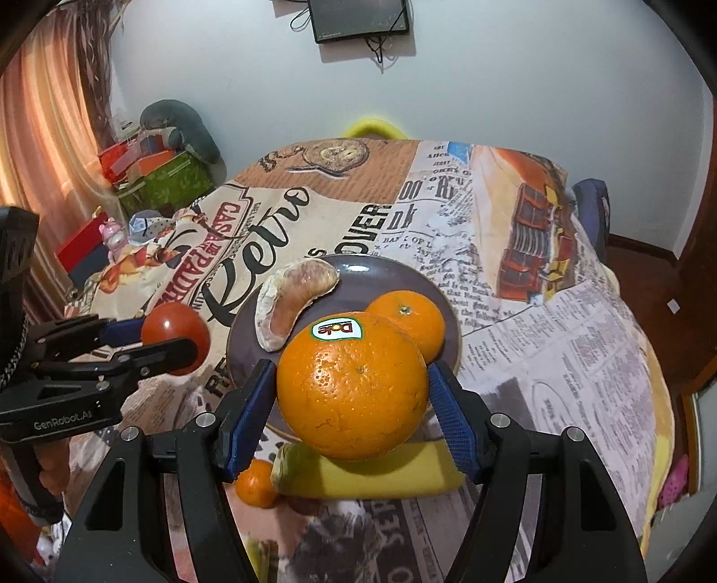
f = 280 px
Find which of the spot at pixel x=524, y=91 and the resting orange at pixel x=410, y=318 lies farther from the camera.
It's the spot at pixel x=524, y=91.
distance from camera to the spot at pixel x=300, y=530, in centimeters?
Maybe 12.9 centimeters.
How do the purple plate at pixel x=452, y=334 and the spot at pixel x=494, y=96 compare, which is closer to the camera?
That would be the purple plate at pixel x=452, y=334.
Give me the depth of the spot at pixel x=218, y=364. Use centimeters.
Estimated at 22.8 centimeters.
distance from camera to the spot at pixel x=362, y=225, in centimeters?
Close to 36.8 centimeters.
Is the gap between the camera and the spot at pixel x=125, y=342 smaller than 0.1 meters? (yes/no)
no
